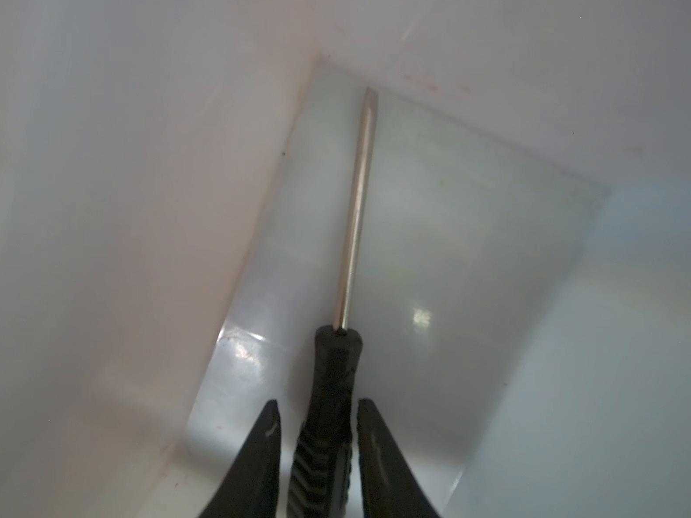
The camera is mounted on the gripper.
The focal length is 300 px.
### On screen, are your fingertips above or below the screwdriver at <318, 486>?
above

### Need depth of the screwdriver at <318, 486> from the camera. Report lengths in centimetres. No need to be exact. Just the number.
9

